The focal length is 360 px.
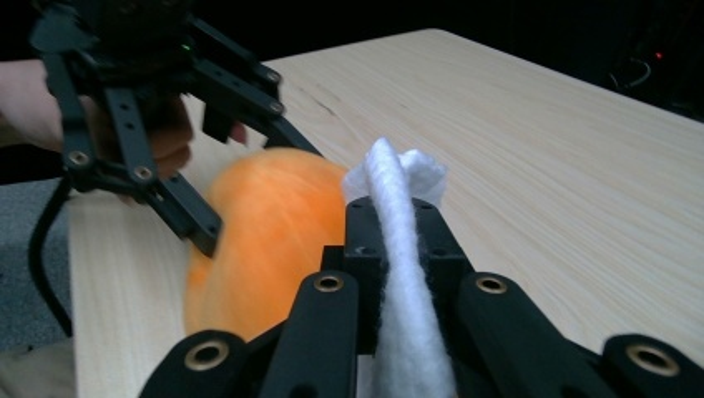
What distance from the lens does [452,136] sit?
1.234 ft

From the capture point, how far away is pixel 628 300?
0.731 ft

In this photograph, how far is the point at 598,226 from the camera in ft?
0.90

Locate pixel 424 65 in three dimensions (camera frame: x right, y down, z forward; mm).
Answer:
(108, -199, 531)

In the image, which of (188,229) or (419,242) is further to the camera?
(188,229)

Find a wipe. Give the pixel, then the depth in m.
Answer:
(397, 249), 0.083 m

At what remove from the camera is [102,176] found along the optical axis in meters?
0.15

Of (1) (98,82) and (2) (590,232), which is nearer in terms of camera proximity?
(1) (98,82)

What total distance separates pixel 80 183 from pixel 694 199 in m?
0.42

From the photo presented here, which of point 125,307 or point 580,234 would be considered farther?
point 580,234

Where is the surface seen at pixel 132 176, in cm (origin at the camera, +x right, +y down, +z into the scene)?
(-8.6, -0.9, 14.1)

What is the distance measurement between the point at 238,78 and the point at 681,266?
310 millimetres

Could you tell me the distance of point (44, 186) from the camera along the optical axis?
1400mm

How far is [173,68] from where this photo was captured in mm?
178

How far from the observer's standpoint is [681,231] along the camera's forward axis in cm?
26.9

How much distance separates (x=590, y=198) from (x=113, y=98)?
33.8 centimetres

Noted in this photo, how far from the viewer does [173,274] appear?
239mm

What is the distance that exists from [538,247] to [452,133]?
0.16 metres
